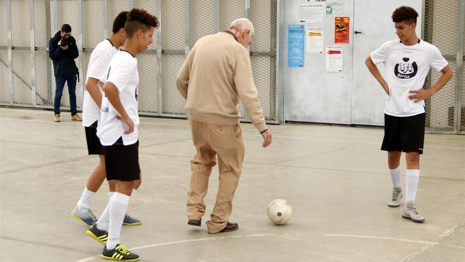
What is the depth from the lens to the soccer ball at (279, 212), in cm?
588.7
